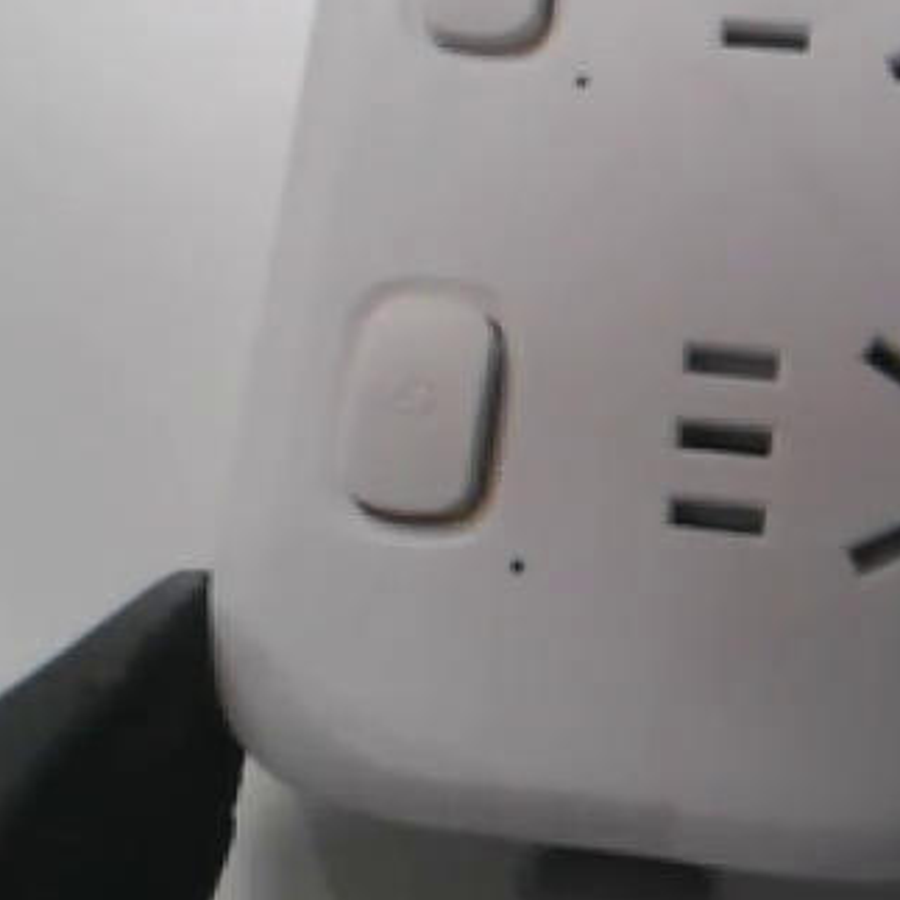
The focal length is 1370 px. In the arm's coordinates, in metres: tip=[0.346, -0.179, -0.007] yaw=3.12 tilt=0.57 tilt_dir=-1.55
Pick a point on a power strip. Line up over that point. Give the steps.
Power strip: at (667, 497)
Spot straight below the gripper: (652, 718)
Offset right in the picture ≈ 0.001 m
Offset up in the picture ≈ 0.018 m
Picture right, in the arm's axes = (cos(yaw), sin(yaw)) = (cos(3.12), sin(3.12)) = (-1.000, 0.022)
Picture up, in the arm's axes = (-sin(yaw), cos(yaw)) = (-0.022, -1.000)
Move = offset right × picture right + offset up × picture up = 0.001 × (-1.000, 0.022) + 0.018 × (-0.022, -1.000) = (-0.001, -0.018) m
Goal = tip + move = (0.346, -0.179) + (-0.001, -0.018) = (0.345, -0.197) m
Length of the move = √((-0.001)² + (-0.018)²) = 0.018 m
Lined up already (within 0.02 m)? 0.018 < 0.02, so yes
